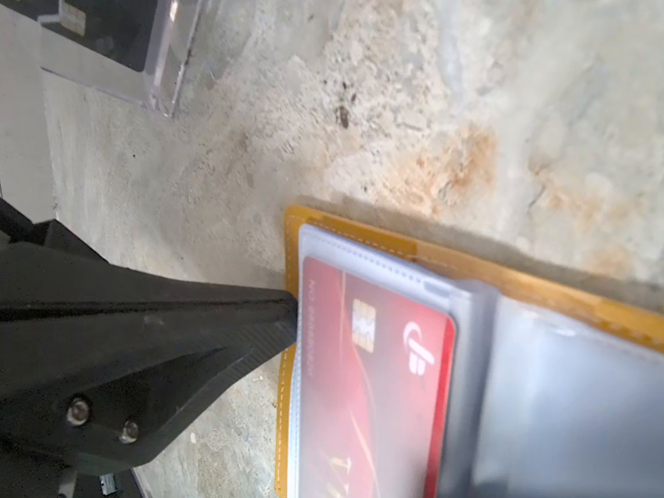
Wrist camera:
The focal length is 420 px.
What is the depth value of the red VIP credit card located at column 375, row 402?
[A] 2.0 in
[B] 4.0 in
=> [B] 4.0 in
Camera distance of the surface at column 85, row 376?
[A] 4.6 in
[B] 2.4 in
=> [A] 4.6 in
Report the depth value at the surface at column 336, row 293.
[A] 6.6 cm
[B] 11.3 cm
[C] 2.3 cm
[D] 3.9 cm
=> [B] 11.3 cm
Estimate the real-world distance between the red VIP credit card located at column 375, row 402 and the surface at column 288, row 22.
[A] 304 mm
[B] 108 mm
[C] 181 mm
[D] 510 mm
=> [B] 108 mm
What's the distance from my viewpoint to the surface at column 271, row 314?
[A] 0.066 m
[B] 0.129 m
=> [B] 0.129 m
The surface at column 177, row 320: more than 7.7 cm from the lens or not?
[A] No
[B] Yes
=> [B] Yes
